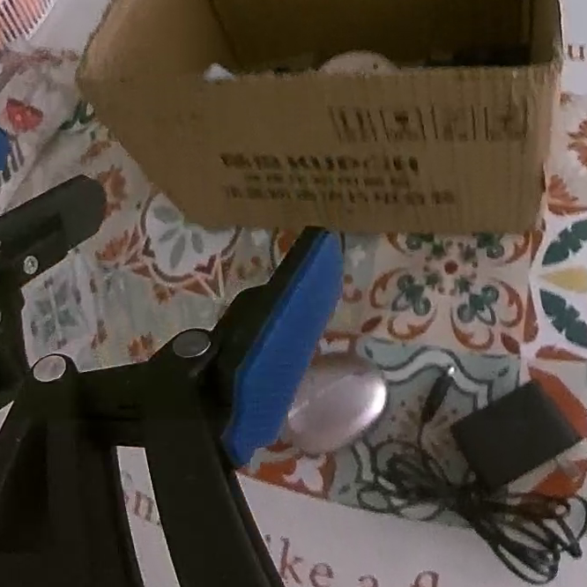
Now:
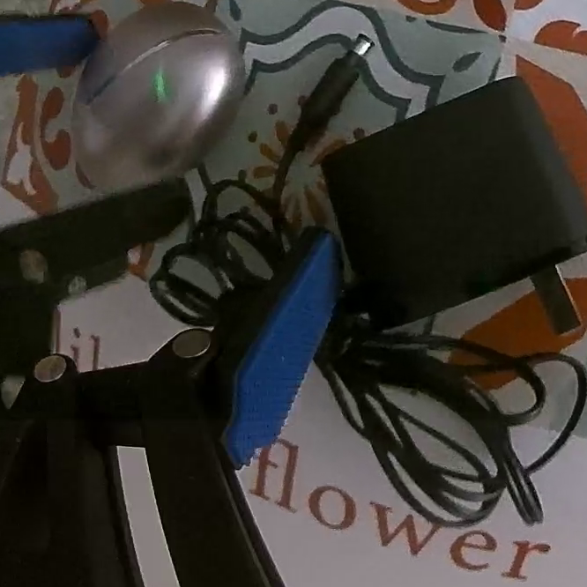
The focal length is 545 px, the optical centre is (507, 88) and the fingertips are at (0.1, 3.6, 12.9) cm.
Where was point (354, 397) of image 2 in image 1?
[476, 525]
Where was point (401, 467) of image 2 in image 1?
[506, 551]
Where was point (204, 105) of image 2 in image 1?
[373, 408]
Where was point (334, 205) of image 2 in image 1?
[460, 450]
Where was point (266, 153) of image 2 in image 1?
[403, 425]
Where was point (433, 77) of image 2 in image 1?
[487, 381]
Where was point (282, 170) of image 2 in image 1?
[418, 433]
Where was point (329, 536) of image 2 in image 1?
out of view
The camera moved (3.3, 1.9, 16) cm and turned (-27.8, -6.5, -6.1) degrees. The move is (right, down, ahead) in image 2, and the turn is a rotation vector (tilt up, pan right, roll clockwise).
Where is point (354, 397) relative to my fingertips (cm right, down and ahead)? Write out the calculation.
Match in image 1: (476, 525)
Lens distortion: too large to triangulate
Estimated depth: about 12.4 cm
Right of the camera: about -4.1 cm
Down from the camera: about 8.2 cm
Offset = (right, down, depth) - fingertips = (-4.1, 8.2, 12.4) - (0.1, 3.6, 12.9) = (-4.2, 4.6, -0.5) cm
If I closed now, would that point be between the fingertips? no
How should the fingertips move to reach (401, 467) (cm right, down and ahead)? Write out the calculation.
Match in image 1: (506, 551)
Lens distortion: too large to triangulate
Estimated depth: about 12.1 cm
Right of the camera: about -2.9 cm
Down from the camera: about 10.4 cm
Offset = (right, down, depth) - fingertips = (-2.9, 10.4, 12.1) - (0.1, 3.6, 12.9) = (-3.0, 6.8, -0.8) cm
If I closed now, would that point be between the fingertips? no
